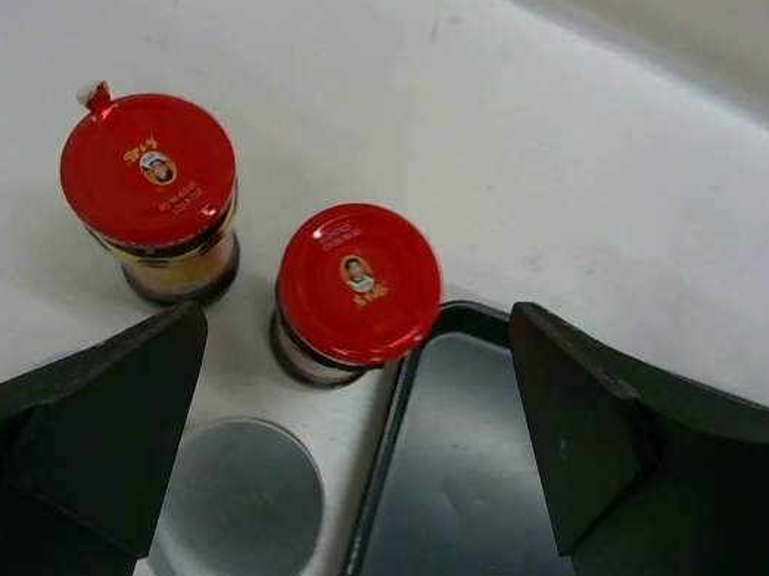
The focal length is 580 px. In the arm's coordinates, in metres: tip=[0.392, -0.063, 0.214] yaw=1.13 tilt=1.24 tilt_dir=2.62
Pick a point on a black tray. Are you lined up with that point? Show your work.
Black tray: at (451, 523)
Spot straight below the gripper: (285, 398)
Error right in the image ~ 0.100 m
Error up in the image ~ -0.069 m
Image right, in the arm's axes = (cos(yaw), sin(yaw)) = (cos(1.13), sin(1.13)) = (0.427, 0.904)
Image up, in the arm's axes = (-sin(yaw), cos(yaw)) = (-0.904, 0.427)
Move = error right * image right + error up * image up = 0.100 * (0.427, 0.904) + (-0.069) * (-0.904, 0.427) = (0.105, 0.061) m
Target = tip + move = (0.392, -0.063) + (0.105, 0.061) = (0.497, -0.002) m
Length of the move = sqrt(0.105**2 + 0.061**2) = 0.121 m
Lined up (within 0.02 m)? 0.121 >= 0.02, so no
